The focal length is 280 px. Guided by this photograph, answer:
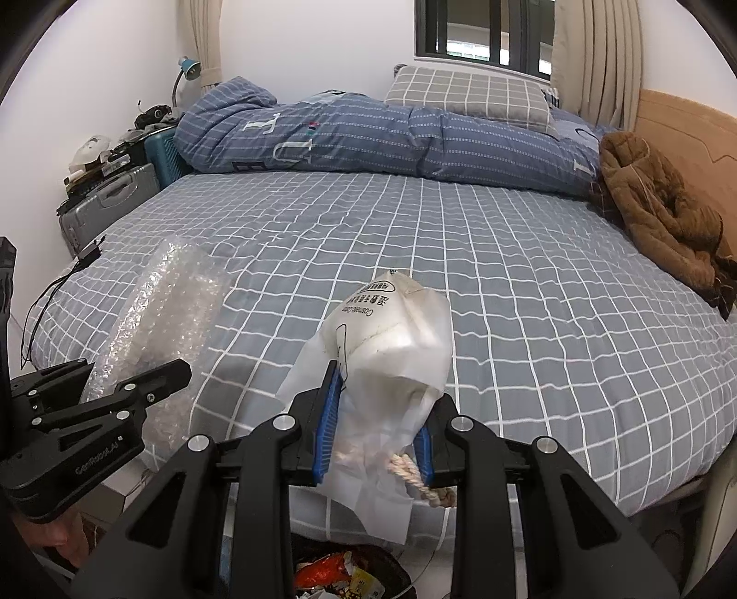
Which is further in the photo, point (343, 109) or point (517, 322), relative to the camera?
point (343, 109)

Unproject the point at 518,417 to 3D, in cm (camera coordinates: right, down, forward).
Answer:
(13.1, 10.8, 22.1)

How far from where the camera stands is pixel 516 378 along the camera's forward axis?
0.26m

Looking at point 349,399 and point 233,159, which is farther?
point 233,159

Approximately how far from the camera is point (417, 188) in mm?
733

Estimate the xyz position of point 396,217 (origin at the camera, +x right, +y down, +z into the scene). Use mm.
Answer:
(43, -166, 557)

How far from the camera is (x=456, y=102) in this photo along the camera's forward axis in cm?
77.1

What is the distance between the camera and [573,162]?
67.8 centimetres

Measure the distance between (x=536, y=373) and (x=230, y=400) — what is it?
0.31 m

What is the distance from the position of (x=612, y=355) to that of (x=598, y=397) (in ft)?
0.26

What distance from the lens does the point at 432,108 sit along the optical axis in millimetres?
719

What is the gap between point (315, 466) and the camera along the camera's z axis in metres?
0.06

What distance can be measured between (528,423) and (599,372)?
13.4cm

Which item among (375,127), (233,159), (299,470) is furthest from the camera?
(233,159)

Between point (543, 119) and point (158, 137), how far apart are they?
57.66 inches

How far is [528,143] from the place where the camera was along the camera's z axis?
675mm

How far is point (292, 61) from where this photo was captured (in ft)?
3.06
